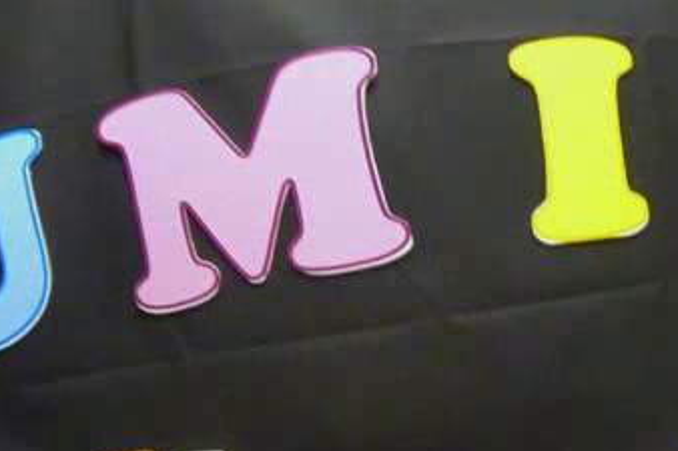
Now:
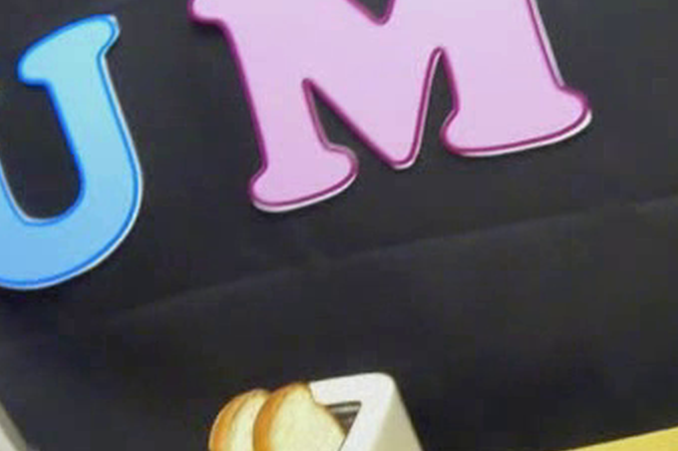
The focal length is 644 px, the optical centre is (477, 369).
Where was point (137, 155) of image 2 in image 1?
[49, 254]
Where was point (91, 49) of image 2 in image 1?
[19, 157]
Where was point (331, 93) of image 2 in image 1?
[202, 215]
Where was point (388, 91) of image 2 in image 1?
[246, 216]
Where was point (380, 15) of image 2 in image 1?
[244, 148]
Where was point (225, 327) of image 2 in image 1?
[111, 405]
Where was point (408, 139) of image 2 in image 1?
[261, 258]
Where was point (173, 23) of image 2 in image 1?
[83, 142]
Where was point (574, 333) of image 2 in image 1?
[397, 426]
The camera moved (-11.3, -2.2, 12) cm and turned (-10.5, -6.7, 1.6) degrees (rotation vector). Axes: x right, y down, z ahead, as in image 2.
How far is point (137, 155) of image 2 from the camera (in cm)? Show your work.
Same point in image 1: (49, 254)
Lens distortion: too large to triangulate
Depth by eye ≈ 56.6 cm
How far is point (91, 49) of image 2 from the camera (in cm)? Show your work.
Same point in image 1: (19, 157)
Lens distortion: too large to triangulate
Depth by eye ≈ 50.2 cm
